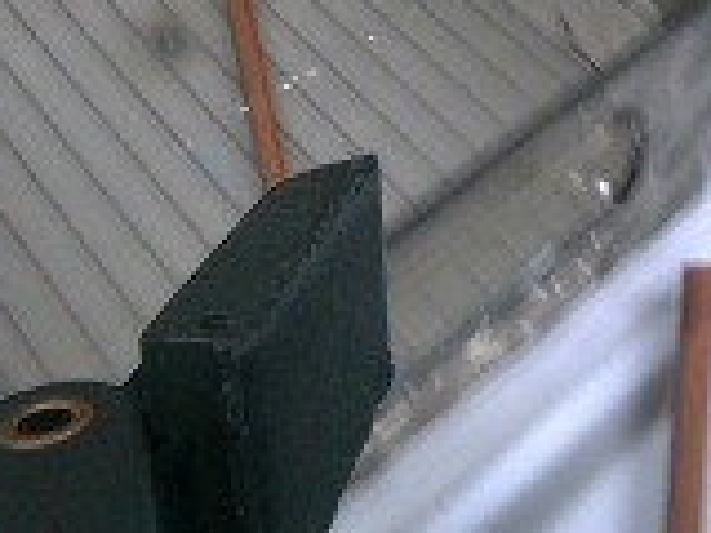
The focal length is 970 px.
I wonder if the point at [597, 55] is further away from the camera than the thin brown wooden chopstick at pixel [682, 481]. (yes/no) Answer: Yes
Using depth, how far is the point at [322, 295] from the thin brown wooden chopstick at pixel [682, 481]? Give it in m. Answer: Approximately 0.131m
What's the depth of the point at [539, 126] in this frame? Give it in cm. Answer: Approximately 14.4cm
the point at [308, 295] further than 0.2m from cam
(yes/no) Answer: No
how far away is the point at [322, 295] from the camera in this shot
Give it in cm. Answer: Approximately 8.4cm
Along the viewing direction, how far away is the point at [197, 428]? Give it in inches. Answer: Approximately 2.9in
